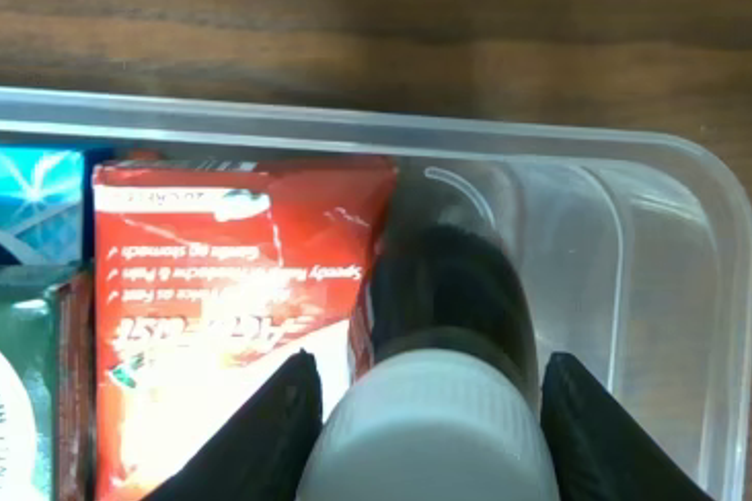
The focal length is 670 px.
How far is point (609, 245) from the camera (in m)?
0.208
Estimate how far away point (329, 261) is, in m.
0.155
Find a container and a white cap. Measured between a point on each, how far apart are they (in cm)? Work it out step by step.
Container: at (613, 206), depth ≈ 20.7 cm
White cap: at (430, 458), depth ≈ 7.2 cm
Difference across the image ≈ 5.9 cm
Depth difference = 20.7 - 7.2 = 13.5 cm
Straight-line distance = √(difference across the image² + depth difference²) = √(5.9² + 13.5²) = 14.7 cm
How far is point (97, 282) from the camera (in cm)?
14.9
